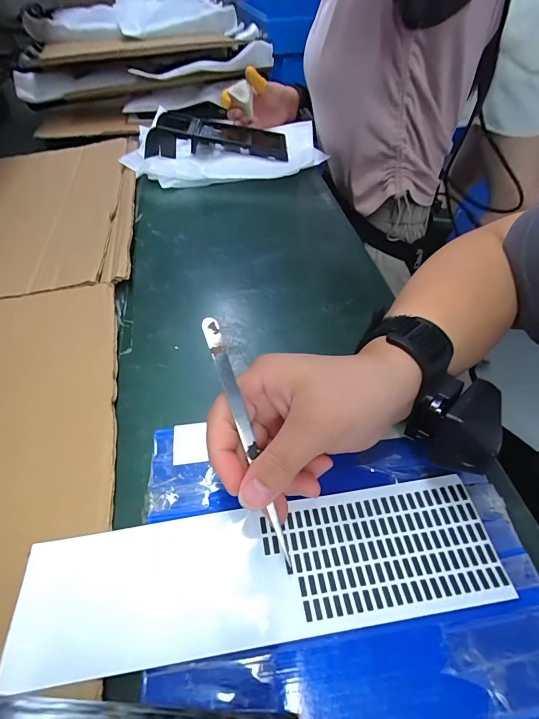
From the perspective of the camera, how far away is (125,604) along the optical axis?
6.73 inches

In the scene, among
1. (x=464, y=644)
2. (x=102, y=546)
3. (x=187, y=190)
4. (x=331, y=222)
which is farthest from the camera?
(x=187, y=190)

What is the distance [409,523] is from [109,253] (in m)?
0.365

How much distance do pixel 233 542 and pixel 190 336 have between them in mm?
180

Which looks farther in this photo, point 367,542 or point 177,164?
point 177,164

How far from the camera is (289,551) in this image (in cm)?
18.6

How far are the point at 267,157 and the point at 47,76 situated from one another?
17.98 inches

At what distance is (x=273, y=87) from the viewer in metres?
0.599

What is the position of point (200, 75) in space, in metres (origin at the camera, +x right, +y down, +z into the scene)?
(-0.122, -0.492, 0.635)

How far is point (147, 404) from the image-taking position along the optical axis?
26.1 cm

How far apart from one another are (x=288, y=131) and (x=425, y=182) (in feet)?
0.770

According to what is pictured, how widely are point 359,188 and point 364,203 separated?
27 mm

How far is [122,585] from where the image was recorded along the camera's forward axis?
0.176 meters

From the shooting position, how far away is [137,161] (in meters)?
0.515

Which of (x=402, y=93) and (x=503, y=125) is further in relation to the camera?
(x=503, y=125)

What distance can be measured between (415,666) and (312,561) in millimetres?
62

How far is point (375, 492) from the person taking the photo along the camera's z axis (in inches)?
8.14

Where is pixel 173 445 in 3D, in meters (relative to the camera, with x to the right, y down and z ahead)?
(-0.065, 0.059, 0.231)

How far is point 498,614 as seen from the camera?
170mm

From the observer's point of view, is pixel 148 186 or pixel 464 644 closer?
pixel 464 644

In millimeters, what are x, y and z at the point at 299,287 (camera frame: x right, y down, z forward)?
(29, -72, 358)

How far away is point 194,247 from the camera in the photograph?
1.332 feet

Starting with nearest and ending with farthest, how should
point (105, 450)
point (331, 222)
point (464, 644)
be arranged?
point (464, 644), point (105, 450), point (331, 222)
